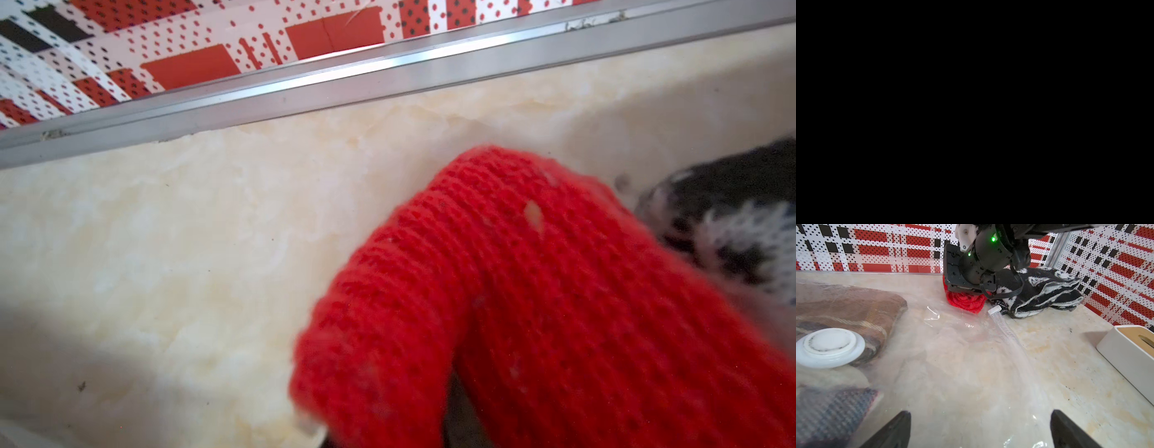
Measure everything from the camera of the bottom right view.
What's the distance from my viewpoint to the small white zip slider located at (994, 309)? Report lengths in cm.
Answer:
34.9 centimetres
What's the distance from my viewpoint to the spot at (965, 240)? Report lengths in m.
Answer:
0.277 metres
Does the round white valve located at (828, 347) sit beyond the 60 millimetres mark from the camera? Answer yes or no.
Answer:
yes
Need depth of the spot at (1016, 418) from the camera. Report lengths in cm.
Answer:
20.1 centimetres
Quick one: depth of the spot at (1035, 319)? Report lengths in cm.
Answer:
39.6 centimetres
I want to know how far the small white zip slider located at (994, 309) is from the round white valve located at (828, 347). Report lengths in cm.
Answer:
28.4 centimetres
